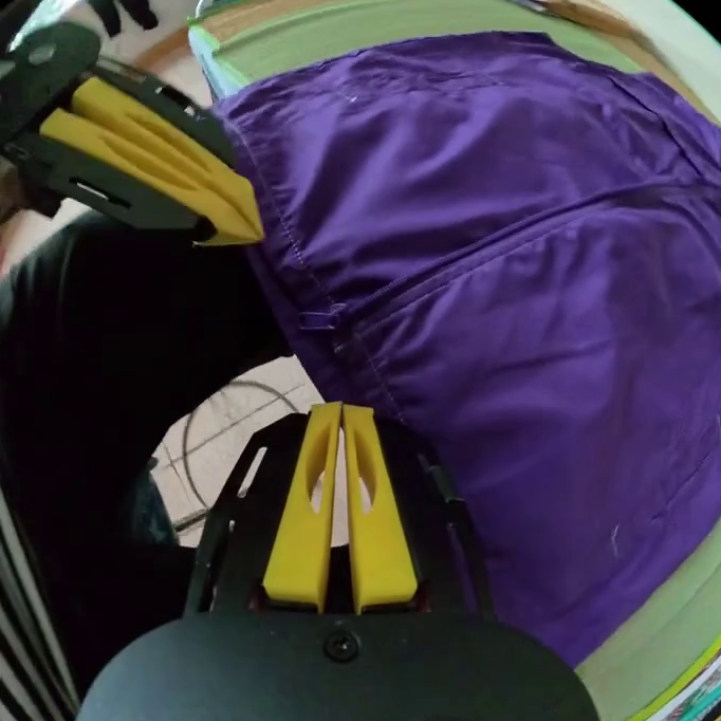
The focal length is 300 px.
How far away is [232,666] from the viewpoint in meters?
0.03

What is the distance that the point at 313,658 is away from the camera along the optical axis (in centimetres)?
3.3

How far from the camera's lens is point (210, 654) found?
3.0 cm

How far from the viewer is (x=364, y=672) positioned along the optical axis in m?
0.03

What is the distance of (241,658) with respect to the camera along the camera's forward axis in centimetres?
3.1
